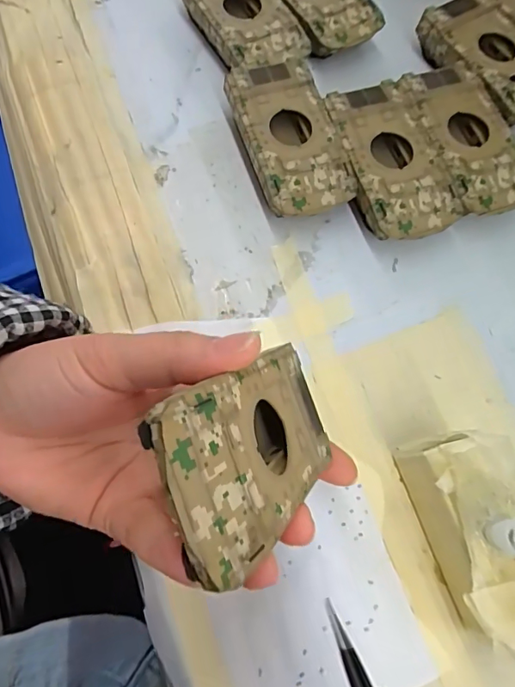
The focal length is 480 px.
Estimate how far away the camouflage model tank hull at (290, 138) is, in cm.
28.1
